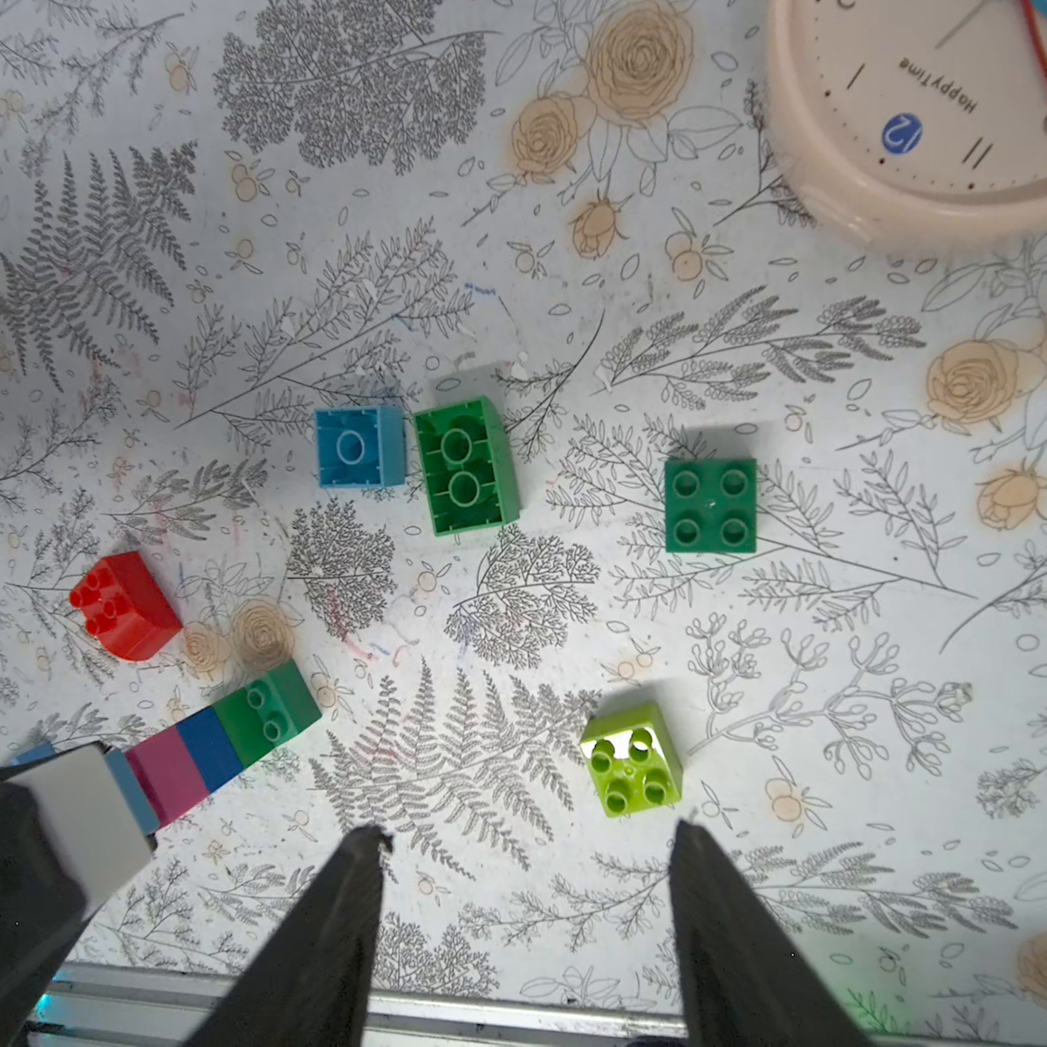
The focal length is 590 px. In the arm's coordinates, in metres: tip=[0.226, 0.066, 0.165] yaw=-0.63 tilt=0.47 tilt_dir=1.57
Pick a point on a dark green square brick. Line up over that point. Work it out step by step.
Dark green square brick: pixel (708, 505)
Where the gripper would land: (636, 620)
Offset right in the picture: about 0.027 m
Offset up in the picture: about 0.047 m
Picture right, in the arm's axes = (cos(yaw), sin(yaw)) = (cos(-0.63), sin(-0.63)) = (0.808, -0.589)
Picture up, in the arm's axes = (-sin(yaw), cos(yaw)) = (0.589, 0.808)
Move = offset right * picture right + offset up * picture up = 0.027 * (0.808, -0.589) + 0.047 * (0.589, 0.808) = (0.049, 0.022) m
Goal = tip + move = (0.226, 0.066) + (0.049, 0.022) = (0.275, 0.088) m
Length of the move = sqrt(0.049^2 + 0.022^2) = 0.054 m
Lined up before the move (within 0.02 m)? 0.054 >= 0.02, so no
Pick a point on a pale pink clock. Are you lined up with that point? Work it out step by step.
Pale pink clock: pixel (1010, 110)
Where the gripper would land: (636, 620)
Offset right in the picture: about 0.104 m
Offset up in the picture: about 0.154 m
Picture right, in the arm's axes = (cos(yaw), sin(yaw)) = (cos(-0.63), sin(-0.63)) = (0.808, -0.589)
Picture up, in the arm's axes = (-sin(yaw), cos(yaw)) = (0.589, 0.808)
Move = offset right * picture right + offset up * picture up = 0.104 * (0.808, -0.589) + 0.154 * (0.589, 0.808) = (0.175, 0.063) m
Goal = tip + move = (0.226, 0.066) + (0.175, 0.063) = (0.401, 0.129) m
Length of the move = sqrt(0.175^2 + 0.063^2) = 0.186 m
Lined up (within 0.02 m)? 0.186 >= 0.02, so no
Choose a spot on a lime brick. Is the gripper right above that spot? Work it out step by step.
Lime brick: pixel (632, 763)
Where the gripper would land: (636, 620)
Offset right in the picture: about 0.001 m
Offset up in the picture: about -0.049 m
Picture right, in the arm's axes = (cos(yaw), sin(yaw)) = (cos(-0.63), sin(-0.63)) = (0.808, -0.589)
Picture up, in the arm's axes = (-sin(yaw), cos(yaw)) = (0.589, 0.808)
Move = offset right * picture right + offset up * picture up = 0.001 * (0.808, -0.589) + (-0.049) * (0.589, 0.808) = (-0.028, -0.040) m
Goal = tip + move = (0.226, 0.066) + (-0.028, -0.040) = (0.198, 0.026) m
Length of the move = sqrt((-0.028)^2 + (-0.040)^2) = 0.049 m
Lined up (within 0.02 m)? 0.049 >= 0.02, so no
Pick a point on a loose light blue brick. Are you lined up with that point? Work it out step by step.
Loose light blue brick: pixel (359, 448)
Where the gripper would land: (636, 620)
Offset right in the picture: about -0.117 m
Offset up in the picture: about 0.066 m
Picture right, in the arm's axes = (cos(yaw), sin(yaw)) = (cos(-0.63), sin(-0.63)) = (0.808, -0.589)
Picture up, in the arm's axes = (-sin(yaw), cos(yaw)) = (0.589, 0.808)
Move = offset right * picture right + offset up * picture up = -0.117 * (0.808, -0.589) + 0.066 * (0.589, 0.808) = (-0.056, 0.122) m
Goal = tip + move = (0.226, 0.066) + (-0.056, 0.122) = (0.170, 0.188) m
Length of the move = sqrt((-0.056)^2 + 0.122^2) = 0.134 m
Lined up (within 0.02 m)? 0.134 >= 0.02, so no
